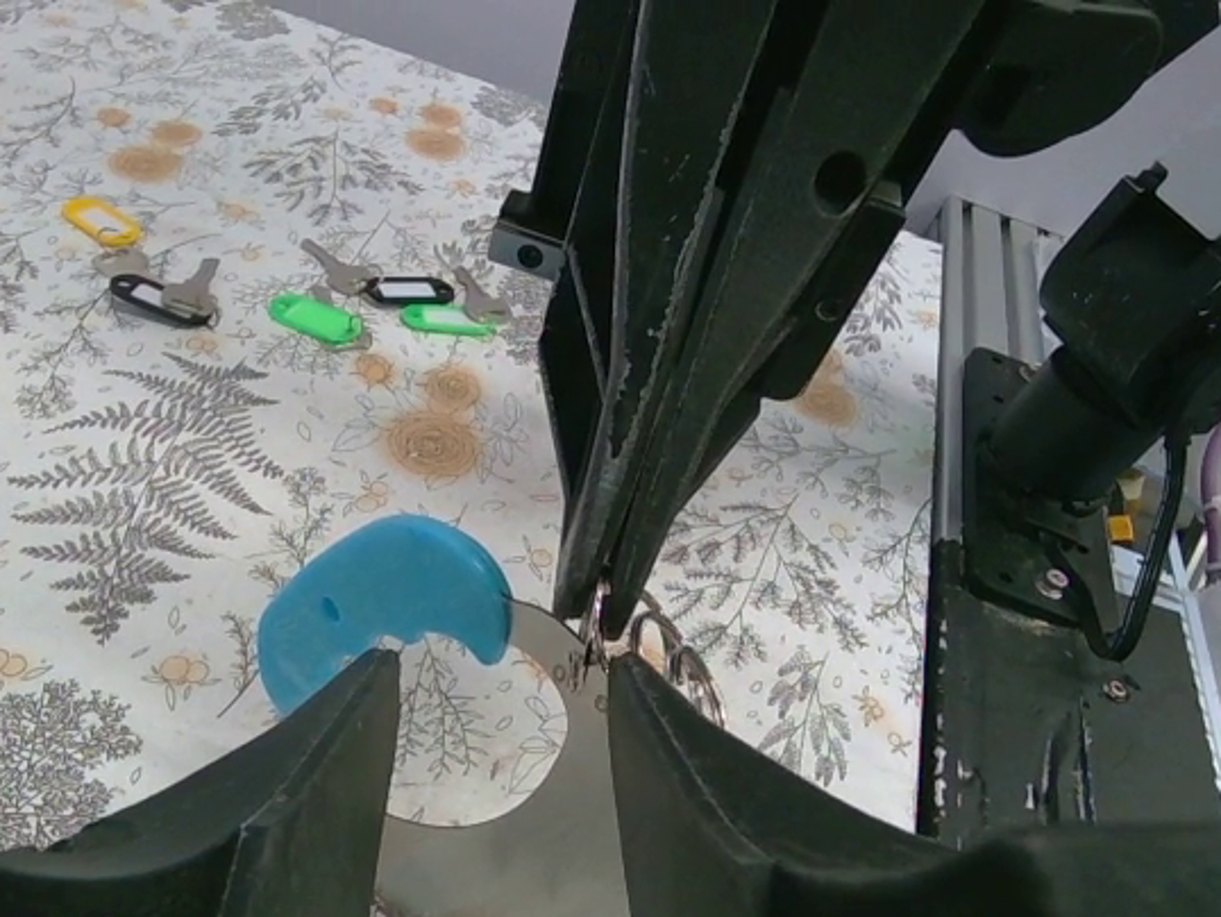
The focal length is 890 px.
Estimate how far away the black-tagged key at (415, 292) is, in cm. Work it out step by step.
Actual size ~ 4.8 cm
Endpoints: (364, 292), (455, 292)
Size in the image = 455 - 364 = 91 px
Distance from the camera = focal length * actual size / size in the image = 890 * 4.8 / 91 = 46.9 cm
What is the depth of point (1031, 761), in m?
0.348
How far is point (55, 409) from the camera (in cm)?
37.0
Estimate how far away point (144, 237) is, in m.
0.456
